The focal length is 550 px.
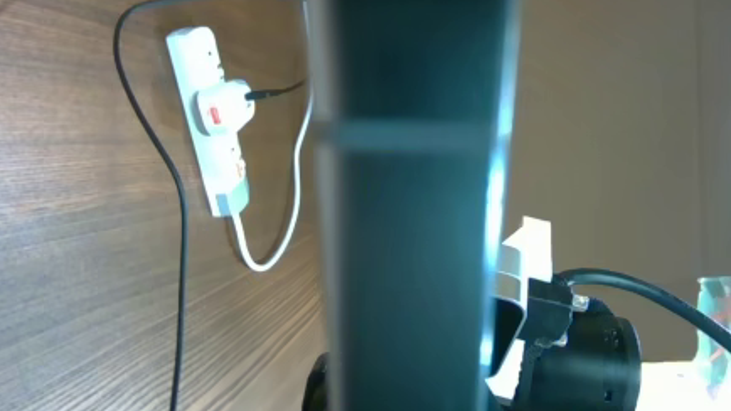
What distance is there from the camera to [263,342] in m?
0.74

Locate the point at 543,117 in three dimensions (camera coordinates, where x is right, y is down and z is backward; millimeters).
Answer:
(305, -152, -907)

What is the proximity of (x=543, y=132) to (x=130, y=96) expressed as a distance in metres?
0.66

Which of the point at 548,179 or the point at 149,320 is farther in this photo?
the point at 548,179

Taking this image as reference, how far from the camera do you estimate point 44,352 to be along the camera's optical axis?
417 millimetres

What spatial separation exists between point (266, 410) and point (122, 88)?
0.46 m

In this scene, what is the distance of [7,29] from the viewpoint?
0.39 m

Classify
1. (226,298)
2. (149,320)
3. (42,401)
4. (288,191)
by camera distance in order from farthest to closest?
(288,191) → (226,298) → (149,320) → (42,401)

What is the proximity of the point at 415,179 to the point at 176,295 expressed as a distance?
556mm

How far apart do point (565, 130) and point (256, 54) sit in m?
0.52

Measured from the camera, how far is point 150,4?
527 millimetres

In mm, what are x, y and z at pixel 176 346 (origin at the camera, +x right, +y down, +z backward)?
(-185, 138, -564)

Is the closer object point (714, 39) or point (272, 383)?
point (272, 383)

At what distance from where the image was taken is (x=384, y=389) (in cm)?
6.2

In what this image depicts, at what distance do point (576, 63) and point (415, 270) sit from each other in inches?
36.62

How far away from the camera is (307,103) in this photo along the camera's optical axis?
0.90 m

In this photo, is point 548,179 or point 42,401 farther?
point 548,179

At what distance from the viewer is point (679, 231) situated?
0.89 metres

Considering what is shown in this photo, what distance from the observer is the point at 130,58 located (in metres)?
0.50

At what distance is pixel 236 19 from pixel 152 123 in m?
0.22

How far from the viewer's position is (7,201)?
38.8 cm

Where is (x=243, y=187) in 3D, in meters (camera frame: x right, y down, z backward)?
(-0.139, -0.021, -0.650)

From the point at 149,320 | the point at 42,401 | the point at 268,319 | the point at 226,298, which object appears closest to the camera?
the point at 42,401
